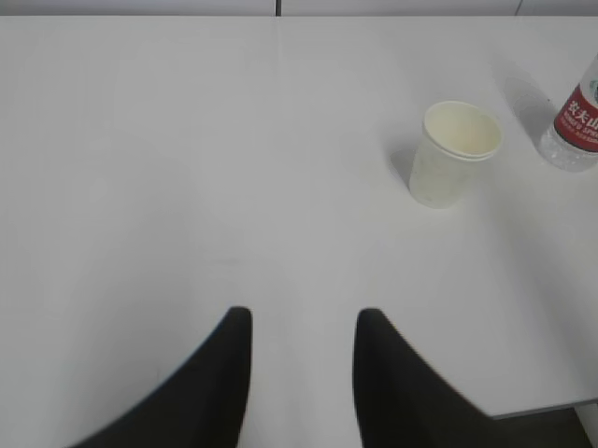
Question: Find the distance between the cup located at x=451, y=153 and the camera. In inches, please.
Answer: 15.1

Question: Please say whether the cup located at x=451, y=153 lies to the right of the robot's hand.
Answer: Yep.

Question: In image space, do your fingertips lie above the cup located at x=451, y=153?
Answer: Nope.

